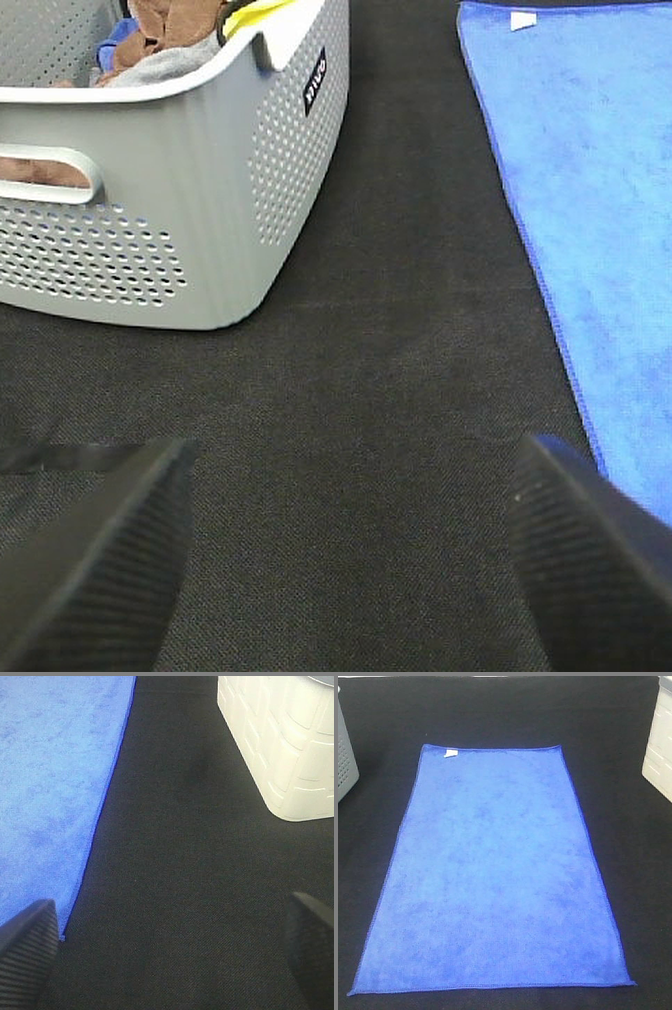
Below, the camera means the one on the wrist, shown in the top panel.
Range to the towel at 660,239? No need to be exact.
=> roughly 49 centimeters
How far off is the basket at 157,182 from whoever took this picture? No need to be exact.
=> roughly 36 centimeters
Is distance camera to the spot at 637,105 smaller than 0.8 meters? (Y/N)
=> Y
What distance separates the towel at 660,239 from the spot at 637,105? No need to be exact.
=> roughly 17 centimeters
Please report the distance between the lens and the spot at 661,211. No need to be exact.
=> roughly 51 centimeters
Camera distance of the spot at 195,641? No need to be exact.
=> roughly 35 centimeters
